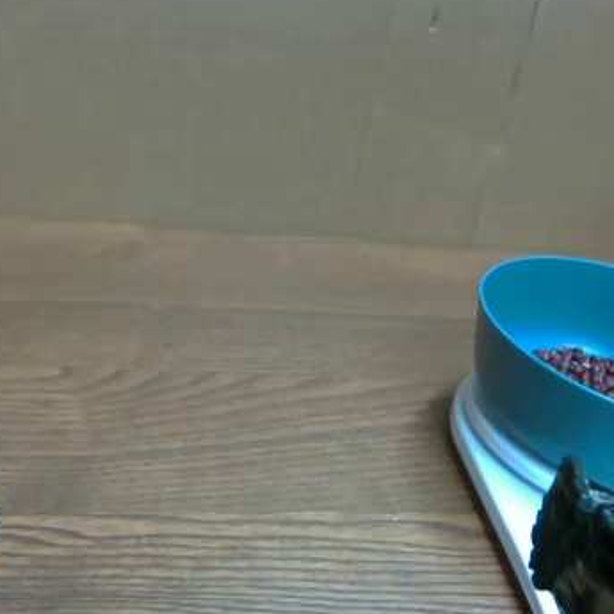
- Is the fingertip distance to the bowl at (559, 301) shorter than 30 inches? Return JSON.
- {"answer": true}
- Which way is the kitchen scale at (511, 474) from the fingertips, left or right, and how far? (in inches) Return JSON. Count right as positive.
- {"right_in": 5.1}
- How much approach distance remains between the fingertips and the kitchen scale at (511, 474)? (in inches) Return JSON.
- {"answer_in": 6.6}
